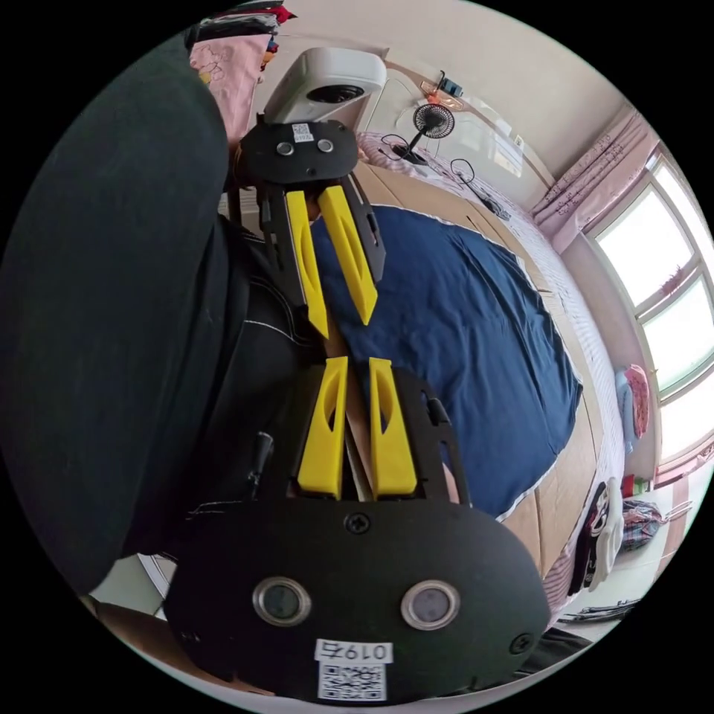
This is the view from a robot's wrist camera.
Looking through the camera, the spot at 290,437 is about 2.8 in away.
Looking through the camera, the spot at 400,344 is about 9.6 in away.
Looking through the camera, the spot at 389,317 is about 10.0 in away.
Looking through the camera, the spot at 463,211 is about 21.8 in away.
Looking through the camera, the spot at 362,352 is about 8.8 in away.
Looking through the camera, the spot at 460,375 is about 10.0 in away.
